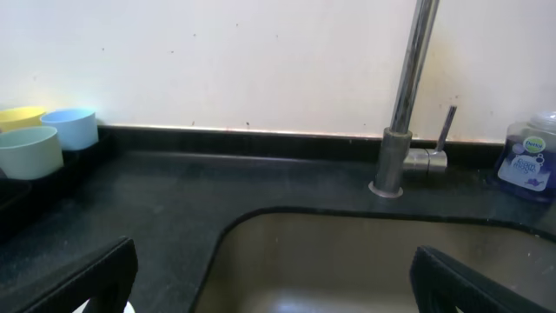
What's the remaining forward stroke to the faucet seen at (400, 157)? 26.6 cm or so.
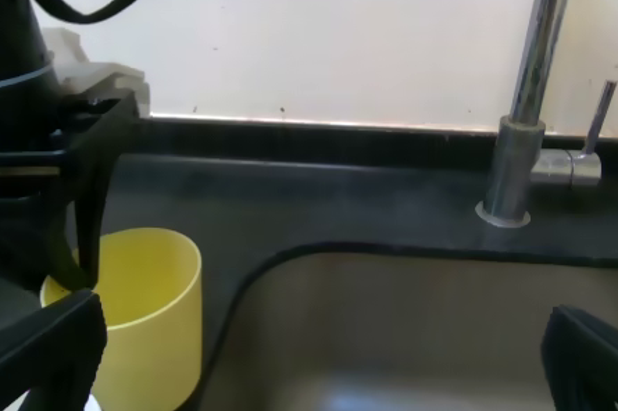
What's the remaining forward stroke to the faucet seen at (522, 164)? 26.6 cm or so.
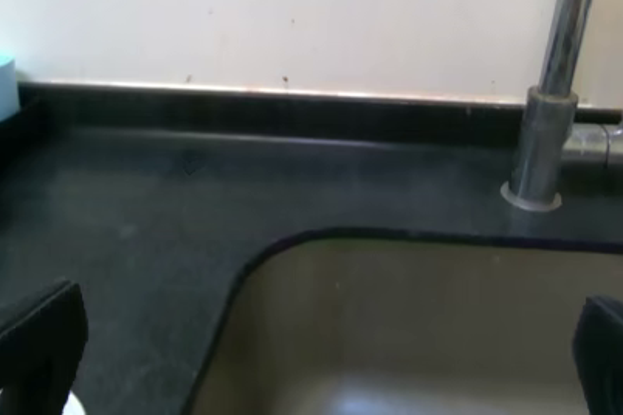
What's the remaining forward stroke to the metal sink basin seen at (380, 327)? 14.2 cm or so.
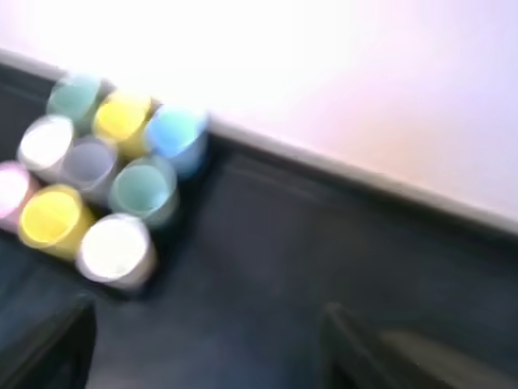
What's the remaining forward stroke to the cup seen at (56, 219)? 30.4 cm or so.
